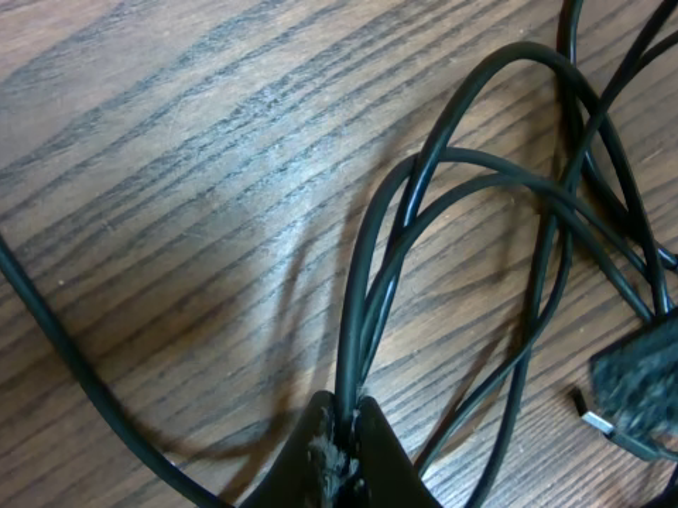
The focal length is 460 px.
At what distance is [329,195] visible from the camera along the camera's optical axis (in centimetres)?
14.1

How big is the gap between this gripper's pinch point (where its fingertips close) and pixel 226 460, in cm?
5.8

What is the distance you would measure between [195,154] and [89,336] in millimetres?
57

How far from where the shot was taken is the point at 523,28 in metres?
0.159

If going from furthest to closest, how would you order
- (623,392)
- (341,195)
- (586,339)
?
1. (586,339)
2. (341,195)
3. (623,392)

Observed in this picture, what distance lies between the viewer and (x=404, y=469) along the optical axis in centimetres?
6.3

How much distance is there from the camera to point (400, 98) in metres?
0.146

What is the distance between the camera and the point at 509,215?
0.517 ft

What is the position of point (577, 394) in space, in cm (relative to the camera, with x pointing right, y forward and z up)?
(8.9, 16.7, -5.2)

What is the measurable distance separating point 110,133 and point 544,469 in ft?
0.590

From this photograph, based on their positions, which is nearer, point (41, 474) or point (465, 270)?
point (41, 474)

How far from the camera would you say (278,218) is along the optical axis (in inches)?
5.38

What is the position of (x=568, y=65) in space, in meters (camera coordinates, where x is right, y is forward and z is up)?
(0.080, 0.156, 0.065)

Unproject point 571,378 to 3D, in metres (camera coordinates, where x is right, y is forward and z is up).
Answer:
(0.086, 0.166, -0.046)

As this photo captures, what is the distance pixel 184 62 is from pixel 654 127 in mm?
174

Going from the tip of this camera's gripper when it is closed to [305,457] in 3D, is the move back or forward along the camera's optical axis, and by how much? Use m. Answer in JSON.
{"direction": "back", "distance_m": 0.029}

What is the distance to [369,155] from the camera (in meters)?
0.144

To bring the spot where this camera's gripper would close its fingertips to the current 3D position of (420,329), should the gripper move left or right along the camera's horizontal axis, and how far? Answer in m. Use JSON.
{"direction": "right", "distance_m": 0.025}

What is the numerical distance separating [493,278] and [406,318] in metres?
0.035

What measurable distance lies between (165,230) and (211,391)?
0.156 ft

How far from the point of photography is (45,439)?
0.121 meters

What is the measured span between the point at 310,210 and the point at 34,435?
9.5 centimetres

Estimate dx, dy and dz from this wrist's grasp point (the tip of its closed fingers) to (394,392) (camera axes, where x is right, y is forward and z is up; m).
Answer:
(0.016, 0.052, -0.011)

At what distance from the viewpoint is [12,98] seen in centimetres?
11.8

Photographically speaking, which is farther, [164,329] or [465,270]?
[465,270]

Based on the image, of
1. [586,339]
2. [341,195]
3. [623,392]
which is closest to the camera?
[623,392]

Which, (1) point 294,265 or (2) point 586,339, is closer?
(1) point 294,265
